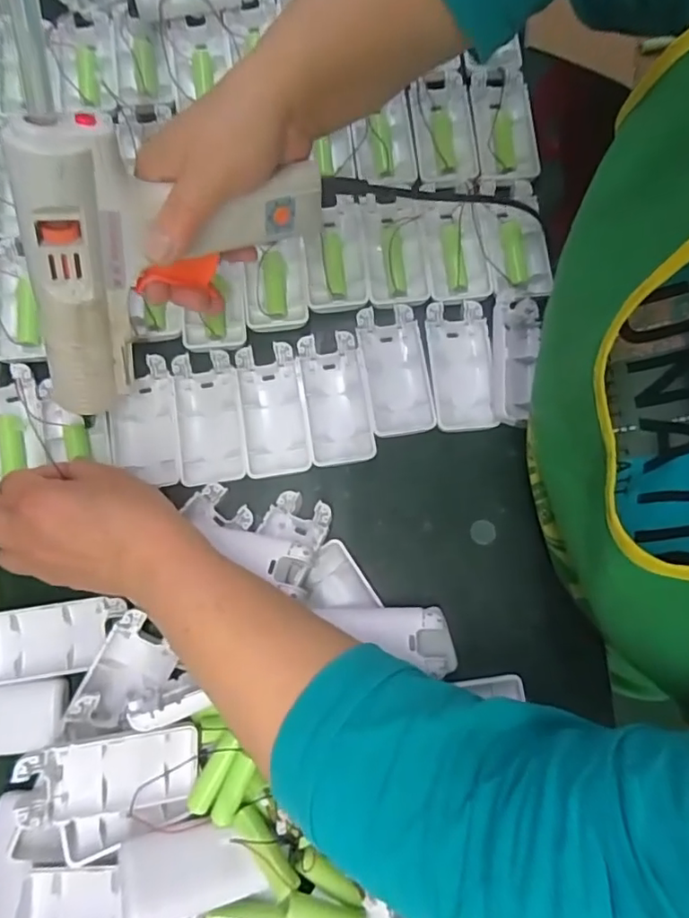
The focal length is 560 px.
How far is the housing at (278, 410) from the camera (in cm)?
40.1
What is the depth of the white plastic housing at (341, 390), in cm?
40.1
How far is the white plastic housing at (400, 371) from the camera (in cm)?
40.2
